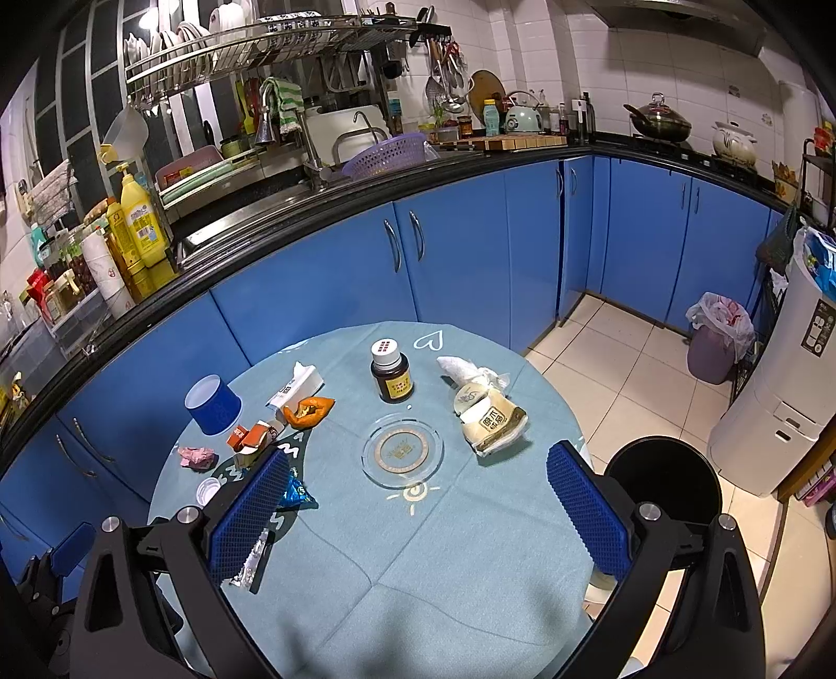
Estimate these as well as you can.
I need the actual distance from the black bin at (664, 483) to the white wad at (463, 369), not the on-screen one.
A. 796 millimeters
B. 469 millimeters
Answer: B. 469 millimeters
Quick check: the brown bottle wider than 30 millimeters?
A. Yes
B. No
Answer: A. Yes
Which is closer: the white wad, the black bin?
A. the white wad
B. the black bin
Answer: A. the white wad
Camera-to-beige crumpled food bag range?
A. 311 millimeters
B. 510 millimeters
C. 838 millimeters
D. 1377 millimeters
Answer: A. 311 millimeters
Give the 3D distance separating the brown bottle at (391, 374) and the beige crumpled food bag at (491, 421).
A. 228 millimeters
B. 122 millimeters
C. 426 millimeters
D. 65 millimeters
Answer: B. 122 millimeters
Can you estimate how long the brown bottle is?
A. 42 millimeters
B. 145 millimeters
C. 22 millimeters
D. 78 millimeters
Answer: D. 78 millimeters
